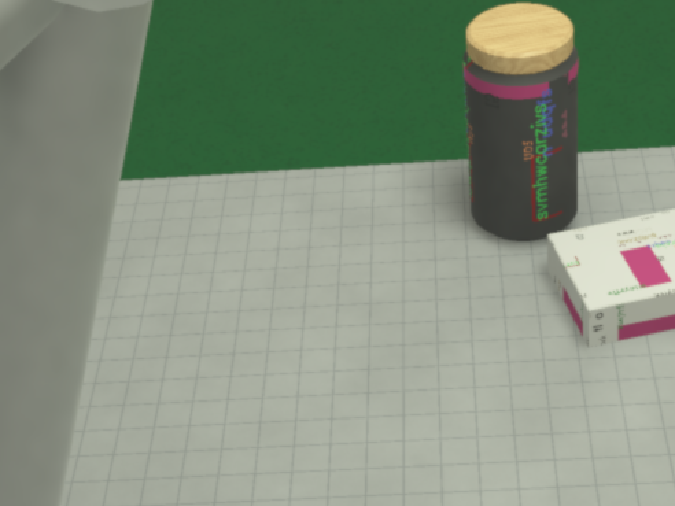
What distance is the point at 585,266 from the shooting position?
915 millimetres

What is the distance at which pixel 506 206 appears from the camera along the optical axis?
3.176 feet

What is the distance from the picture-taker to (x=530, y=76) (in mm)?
913

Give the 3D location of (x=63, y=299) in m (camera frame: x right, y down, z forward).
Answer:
(-0.097, 0.017, 0.549)

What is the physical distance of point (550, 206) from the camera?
0.97 m

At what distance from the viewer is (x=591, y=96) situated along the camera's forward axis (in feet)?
8.21

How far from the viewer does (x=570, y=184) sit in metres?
0.97

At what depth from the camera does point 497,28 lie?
0.93 metres

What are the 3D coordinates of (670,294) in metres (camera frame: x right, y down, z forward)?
(0.192, 0.024, 0.889)

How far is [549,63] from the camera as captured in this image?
911mm

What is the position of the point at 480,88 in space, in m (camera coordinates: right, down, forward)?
(0.086, -0.099, 0.927)

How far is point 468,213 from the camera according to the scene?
101.9cm
